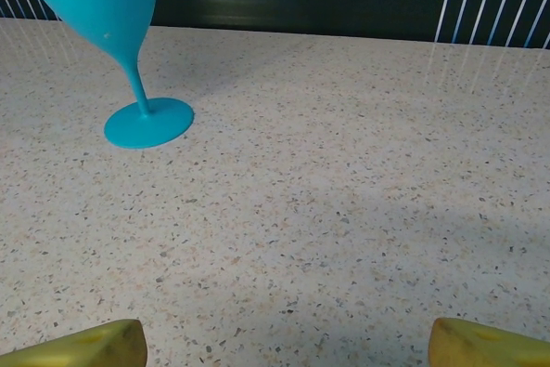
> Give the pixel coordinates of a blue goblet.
(122, 60)
